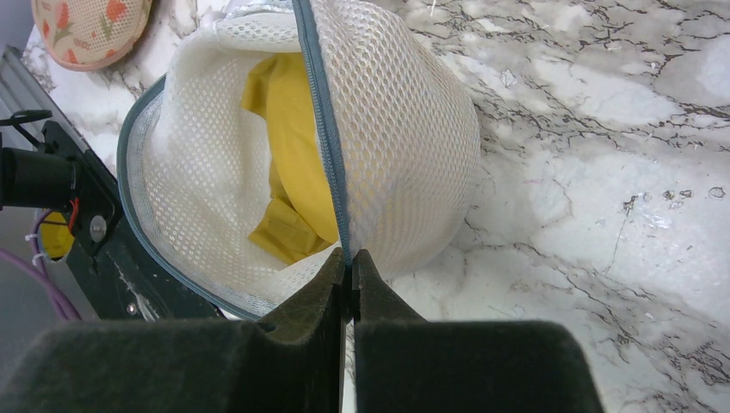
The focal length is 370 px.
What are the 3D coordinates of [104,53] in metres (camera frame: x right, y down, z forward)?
(-0.270, -0.159, 0.378)

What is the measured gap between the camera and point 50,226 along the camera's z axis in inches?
18.08

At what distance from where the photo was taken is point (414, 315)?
0.08m

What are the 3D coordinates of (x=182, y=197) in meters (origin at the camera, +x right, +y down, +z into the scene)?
(-0.101, -0.006, 0.202)

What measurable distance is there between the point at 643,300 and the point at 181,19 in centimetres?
44.9

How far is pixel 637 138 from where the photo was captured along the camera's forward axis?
19.7 centimetres

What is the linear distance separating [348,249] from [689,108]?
0.632 feet

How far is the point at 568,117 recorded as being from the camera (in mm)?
213

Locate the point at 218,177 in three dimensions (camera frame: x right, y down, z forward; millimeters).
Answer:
(-88, -19, 220)

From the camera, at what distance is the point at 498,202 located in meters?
0.23

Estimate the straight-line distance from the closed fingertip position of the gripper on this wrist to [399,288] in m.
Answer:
0.11

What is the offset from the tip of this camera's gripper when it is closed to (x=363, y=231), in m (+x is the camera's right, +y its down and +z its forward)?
(0.005, -0.010, -0.020)

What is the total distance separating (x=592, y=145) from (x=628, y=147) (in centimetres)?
1.7

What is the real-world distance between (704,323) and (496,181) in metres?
0.12

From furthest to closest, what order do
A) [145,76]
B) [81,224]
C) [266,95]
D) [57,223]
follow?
1. [57,223]
2. [81,224]
3. [145,76]
4. [266,95]

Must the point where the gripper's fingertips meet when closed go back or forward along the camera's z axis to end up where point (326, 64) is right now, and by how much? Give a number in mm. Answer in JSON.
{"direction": "back", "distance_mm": 30}

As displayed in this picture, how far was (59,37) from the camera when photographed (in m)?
0.39

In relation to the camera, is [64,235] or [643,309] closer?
[643,309]

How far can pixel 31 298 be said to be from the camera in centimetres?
46.4

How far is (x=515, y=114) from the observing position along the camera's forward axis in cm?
22.6

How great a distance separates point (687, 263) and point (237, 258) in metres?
0.23

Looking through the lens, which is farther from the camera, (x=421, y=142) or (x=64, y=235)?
(x=64, y=235)

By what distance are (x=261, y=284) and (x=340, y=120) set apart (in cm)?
11.1

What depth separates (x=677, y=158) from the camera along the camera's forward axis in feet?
0.62

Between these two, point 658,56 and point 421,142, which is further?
point 658,56

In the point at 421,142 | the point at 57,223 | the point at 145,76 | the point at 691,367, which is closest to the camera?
the point at 421,142

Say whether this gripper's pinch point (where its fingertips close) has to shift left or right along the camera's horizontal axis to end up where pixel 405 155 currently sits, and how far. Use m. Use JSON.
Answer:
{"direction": "right", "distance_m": 0.020}
